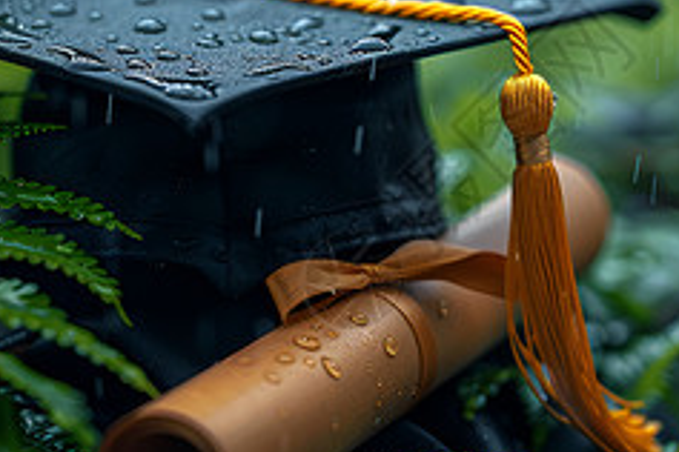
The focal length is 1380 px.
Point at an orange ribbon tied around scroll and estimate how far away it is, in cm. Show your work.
Position in the image: (385, 273)
Opposite edges: (270, 287), (502, 261)
Span in pixels = sqrt((502 - 270)**2 + (287 - 261)**2) = 233 px
Real span ~ 7.3 cm
Depth = focal length * real span / span in pixels = 1380 * 7.3 / 233 = 43.2 cm
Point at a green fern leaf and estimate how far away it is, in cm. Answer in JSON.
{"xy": [30, 198], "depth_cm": 39.6}
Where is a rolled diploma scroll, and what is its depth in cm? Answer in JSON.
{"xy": [316, 387], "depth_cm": 38.6}
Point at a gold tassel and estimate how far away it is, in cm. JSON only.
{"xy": [531, 236], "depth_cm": 43.2}
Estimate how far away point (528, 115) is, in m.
0.42
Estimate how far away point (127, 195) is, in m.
0.43
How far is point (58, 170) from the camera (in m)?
0.44
